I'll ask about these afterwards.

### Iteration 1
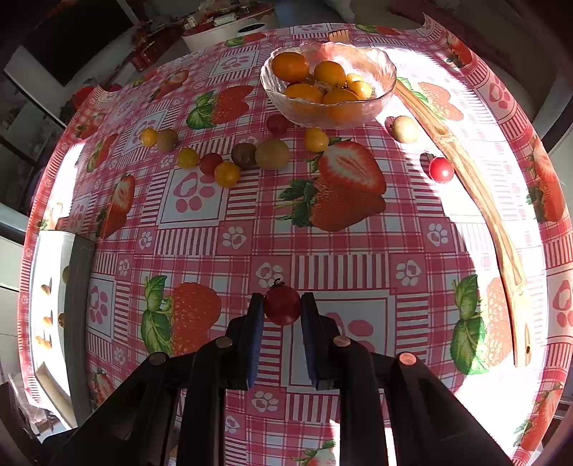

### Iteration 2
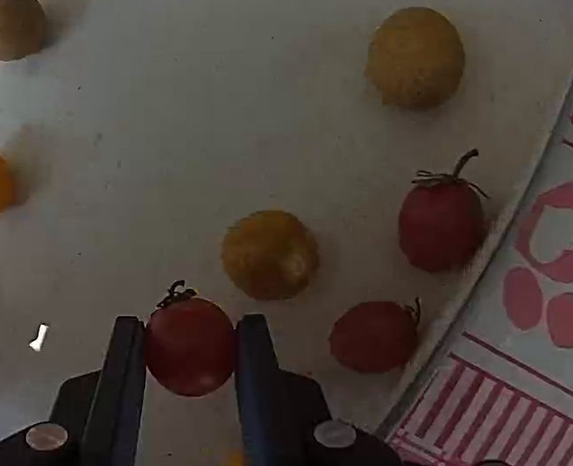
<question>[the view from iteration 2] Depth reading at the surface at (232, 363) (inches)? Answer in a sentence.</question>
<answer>The camera is separated from the surface at (232, 363) by 4.5 inches.</answer>
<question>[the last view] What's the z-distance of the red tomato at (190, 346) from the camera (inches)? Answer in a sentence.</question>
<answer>Measured from the camera, the red tomato at (190, 346) is 4.4 inches away.</answer>
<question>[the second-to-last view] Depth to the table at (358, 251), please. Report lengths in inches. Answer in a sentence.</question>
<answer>The table at (358, 251) has a depth from the camera of 5.6 inches.</answer>
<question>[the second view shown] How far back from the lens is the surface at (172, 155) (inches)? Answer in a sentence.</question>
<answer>Along the camera's viewing axis, the surface at (172, 155) is 5.9 inches out.</answer>
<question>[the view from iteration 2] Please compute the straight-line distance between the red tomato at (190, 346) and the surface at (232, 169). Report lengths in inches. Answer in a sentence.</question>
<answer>Measured in 3D, the distance from the red tomato at (190, 346) to the surface at (232, 169) is 2.2 inches.</answer>
